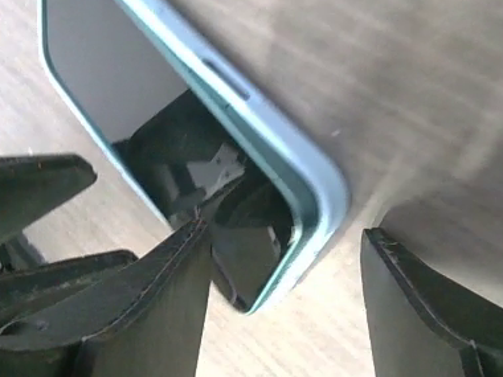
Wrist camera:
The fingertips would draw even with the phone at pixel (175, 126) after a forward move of 4.6 cm.
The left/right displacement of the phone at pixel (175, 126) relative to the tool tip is 3.8 cm to the left.
